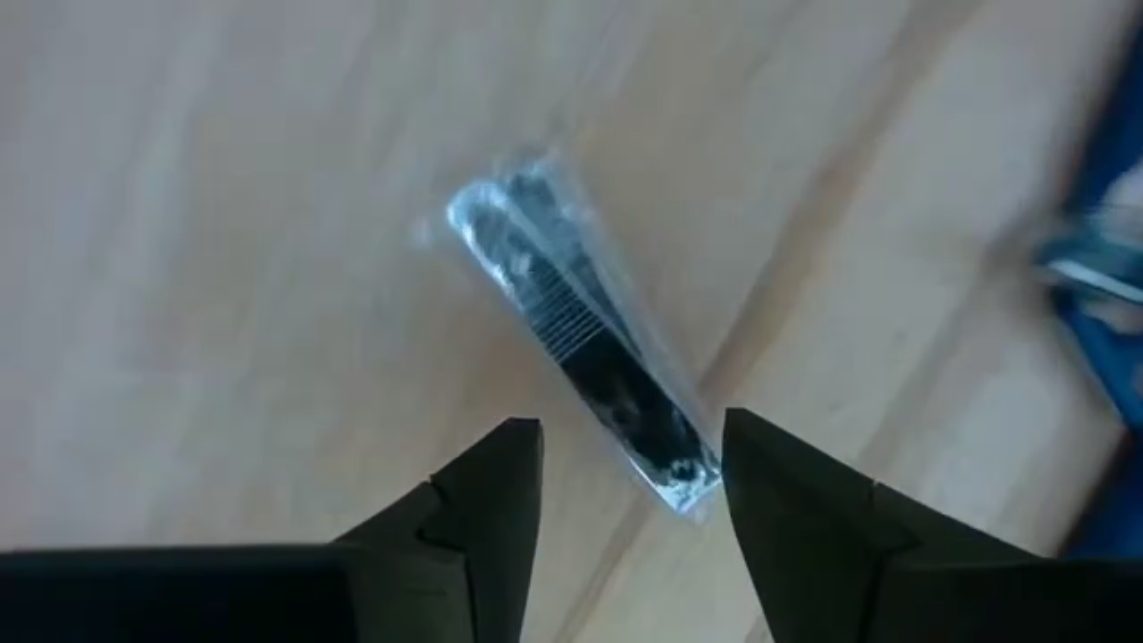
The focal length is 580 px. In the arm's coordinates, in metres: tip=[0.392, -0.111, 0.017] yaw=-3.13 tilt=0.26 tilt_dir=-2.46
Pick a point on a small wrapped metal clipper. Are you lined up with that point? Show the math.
Small wrapped metal clipper: pixel (581, 340)
Spot straight below the gripper: (619, 415)
Gap right in the image ≈ -0.008 m
Gap up in the image ≈ 0.016 m
Image right, in the arm's axes = (cos(yaw), sin(yaw)) = (cos(-3.13), sin(-3.13)) = (-1.000, -0.012)
Image up, in the arm's axes = (-sin(yaw), cos(yaw)) = (0.012, -1.000)
Move = gap right * image right + gap up * image up = -0.008 * (-1.000, -0.012) + 0.016 * (0.012, -1.000) = (0.008, -0.016) m
Goal = tip + move = (0.392, -0.111) + (0.008, -0.016) = (0.400, -0.127) m
Length of the move = sqrt(0.008^2 + (-0.016)^2) = 0.018 m
Lined up (within 0.02 m)? 0.018 < 0.02, so yes
